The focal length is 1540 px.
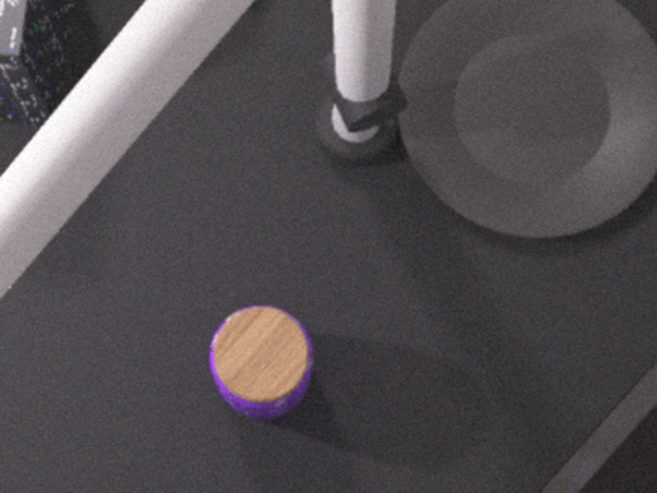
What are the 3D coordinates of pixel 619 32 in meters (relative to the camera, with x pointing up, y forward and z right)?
(0.190, 1.387, 0.257)

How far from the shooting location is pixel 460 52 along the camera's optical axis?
1.387 meters

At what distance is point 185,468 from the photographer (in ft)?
4.318

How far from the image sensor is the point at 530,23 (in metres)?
1.395

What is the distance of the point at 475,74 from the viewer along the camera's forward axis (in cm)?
138.7

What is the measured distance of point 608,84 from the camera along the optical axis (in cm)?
138.9

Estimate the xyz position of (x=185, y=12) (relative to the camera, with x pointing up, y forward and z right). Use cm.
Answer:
(11.7, 76.2, -7.1)

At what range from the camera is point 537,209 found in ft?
4.452

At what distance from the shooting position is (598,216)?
1350 mm

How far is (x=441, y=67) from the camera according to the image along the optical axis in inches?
54.39

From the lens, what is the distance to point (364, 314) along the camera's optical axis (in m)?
1.347
